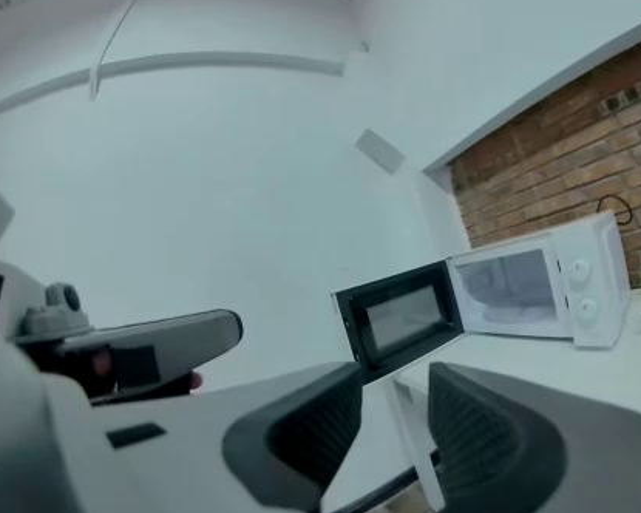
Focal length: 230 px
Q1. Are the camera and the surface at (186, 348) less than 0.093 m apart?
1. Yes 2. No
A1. 2

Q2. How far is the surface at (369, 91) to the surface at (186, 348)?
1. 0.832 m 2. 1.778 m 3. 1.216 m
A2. 3

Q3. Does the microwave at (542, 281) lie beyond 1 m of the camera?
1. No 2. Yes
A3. 1

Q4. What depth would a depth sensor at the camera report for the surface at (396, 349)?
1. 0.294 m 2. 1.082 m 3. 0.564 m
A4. 3

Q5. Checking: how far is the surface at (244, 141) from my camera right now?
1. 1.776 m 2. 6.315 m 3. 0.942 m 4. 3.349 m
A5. 3

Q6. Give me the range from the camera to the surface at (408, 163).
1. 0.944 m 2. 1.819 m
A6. 1

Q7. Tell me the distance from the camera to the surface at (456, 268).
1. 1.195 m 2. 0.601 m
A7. 2

